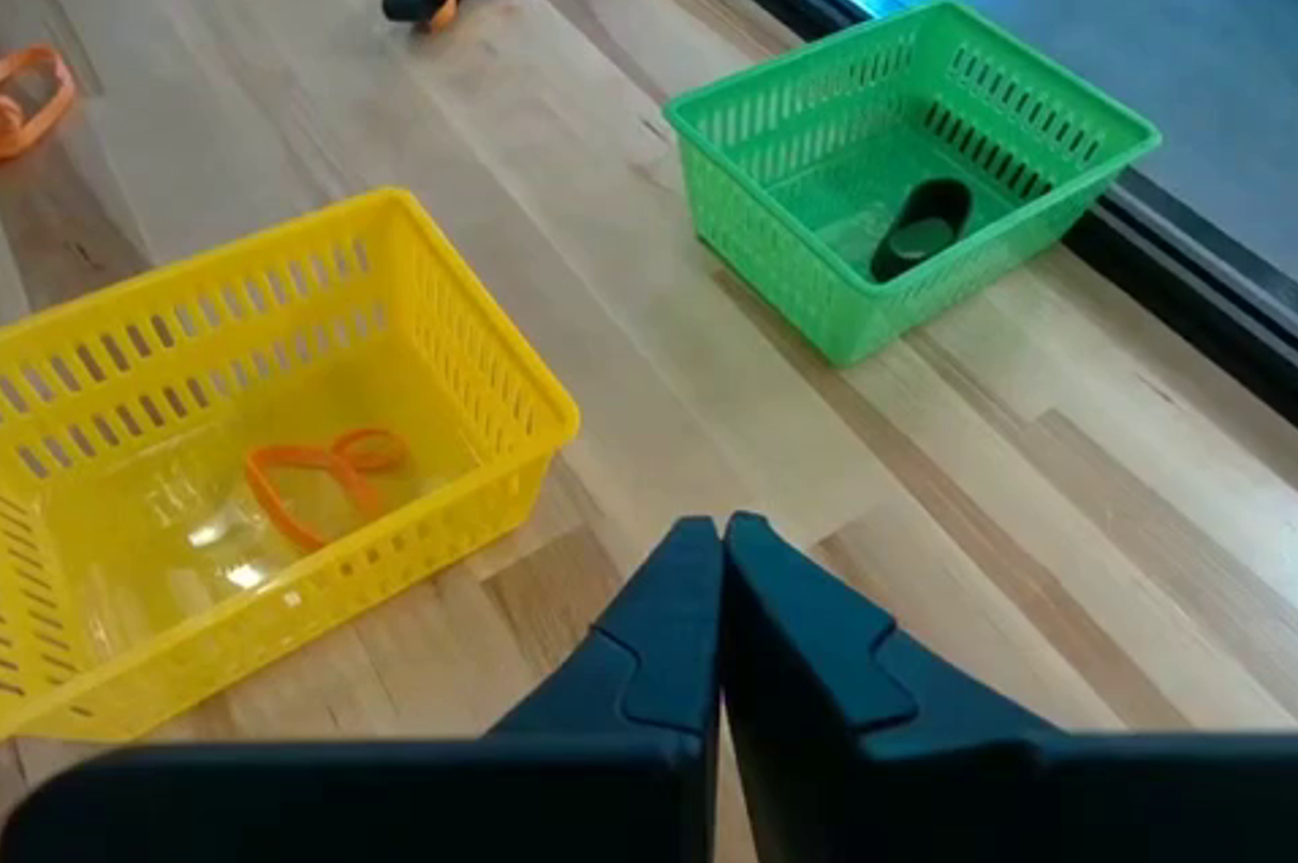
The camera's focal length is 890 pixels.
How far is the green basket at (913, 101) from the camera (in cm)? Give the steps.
Actual size: about 15.1 cm
Opposite edges: (724, 255), (1049, 63)
Size in pixels = sqrt((1049 - 724)^2 + (255 - 63)^2) = 377 px
Distance = focal length * actual size / size in pixels = 890 * 15.1 / 377 = 35.6 cm
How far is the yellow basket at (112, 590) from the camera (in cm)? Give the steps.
Actual size: about 11.4 cm
Opposite edges: (147, 274), (287, 650)
Size in pixels = sqrt((287 - 147)^2 + (650 - 274)^2) = 401 px
Distance = focal length * actual size / size in pixels = 890 * 11.4 / 401 = 25.3 cm
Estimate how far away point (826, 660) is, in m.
0.068
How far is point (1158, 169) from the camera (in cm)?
179.8
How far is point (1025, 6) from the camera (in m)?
2.150
